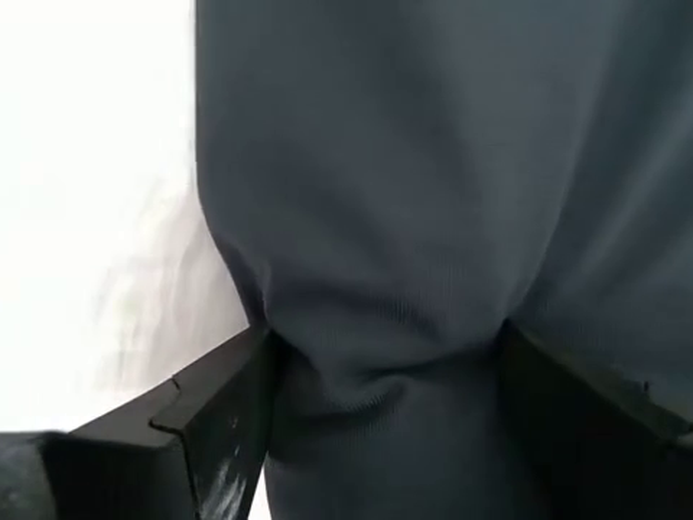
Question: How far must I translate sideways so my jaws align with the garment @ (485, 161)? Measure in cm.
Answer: 1.9 centimetres right

